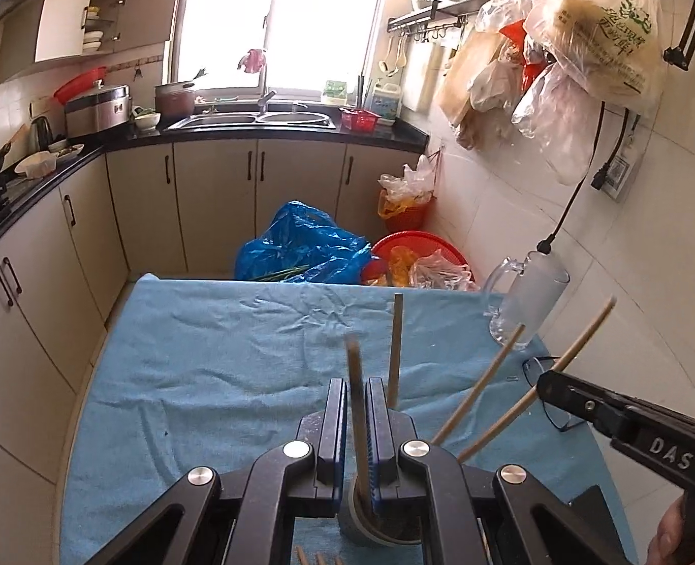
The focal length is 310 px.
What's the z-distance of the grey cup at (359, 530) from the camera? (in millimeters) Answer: Approx. 172 mm
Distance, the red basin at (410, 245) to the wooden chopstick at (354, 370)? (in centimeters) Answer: Approx. 84.1 cm
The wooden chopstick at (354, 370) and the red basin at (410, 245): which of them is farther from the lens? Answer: The red basin
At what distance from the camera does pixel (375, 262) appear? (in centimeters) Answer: Approx. 74.0 cm
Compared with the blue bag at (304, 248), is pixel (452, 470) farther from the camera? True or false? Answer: False
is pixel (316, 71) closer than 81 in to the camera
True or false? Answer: True
